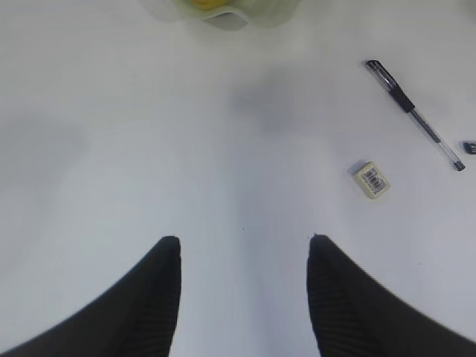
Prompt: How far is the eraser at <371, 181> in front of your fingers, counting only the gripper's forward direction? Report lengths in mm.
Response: ~233 mm

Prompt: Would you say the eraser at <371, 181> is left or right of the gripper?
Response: Right

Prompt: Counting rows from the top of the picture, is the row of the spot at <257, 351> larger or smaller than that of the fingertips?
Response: Larger

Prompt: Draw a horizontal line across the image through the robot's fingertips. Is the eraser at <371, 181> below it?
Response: No

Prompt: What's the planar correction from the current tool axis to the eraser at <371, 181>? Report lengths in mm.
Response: 128 mm to the right and 71 mm down

